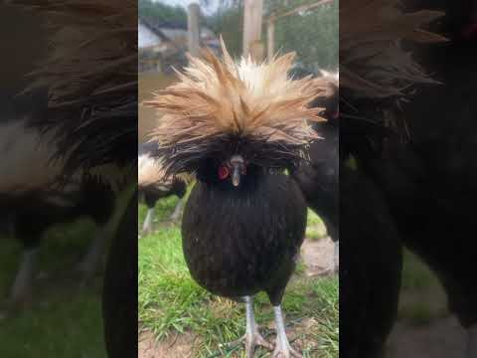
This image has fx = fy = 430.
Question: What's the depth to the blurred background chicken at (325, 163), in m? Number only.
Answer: 0.734

